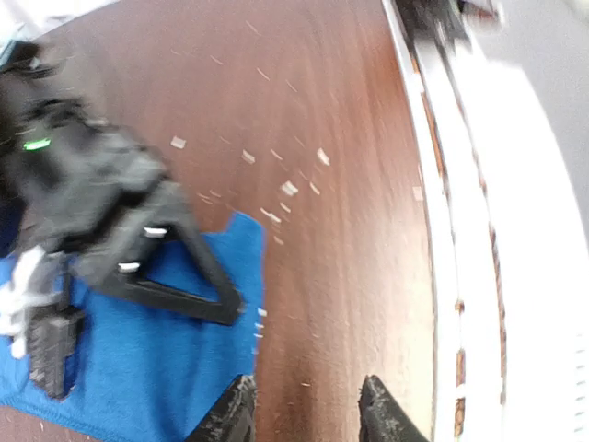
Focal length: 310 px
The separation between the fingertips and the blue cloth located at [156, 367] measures four inches.
